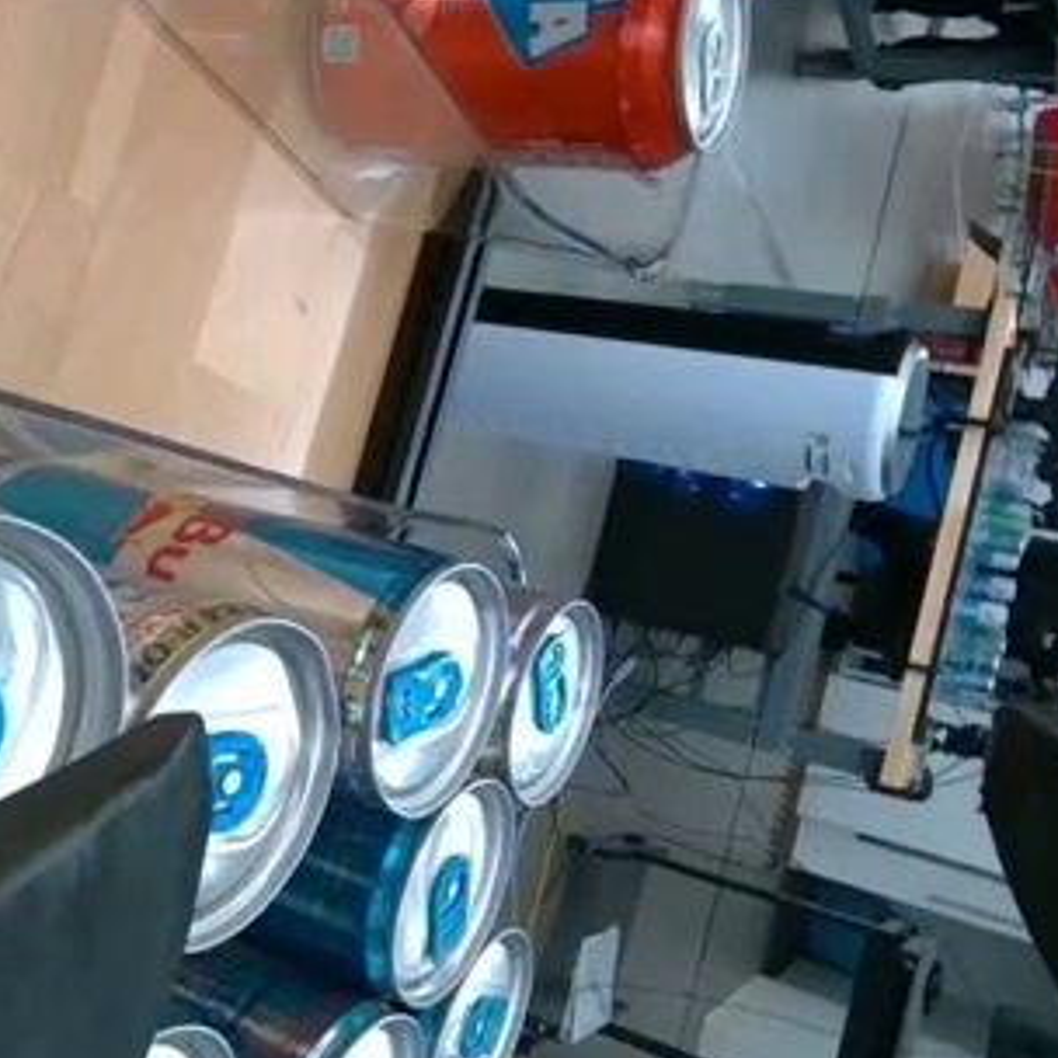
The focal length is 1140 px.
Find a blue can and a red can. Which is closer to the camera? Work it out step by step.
Blue can: at (388, 910), depth ≈ 23.2 cm
Red can: at (579, 46), depth ≈ 30.2 cm
Compare the depths: 23.2 < 30.2
Answer: blue can
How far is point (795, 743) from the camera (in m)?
3.089
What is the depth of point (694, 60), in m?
0.306
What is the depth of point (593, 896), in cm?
313.8
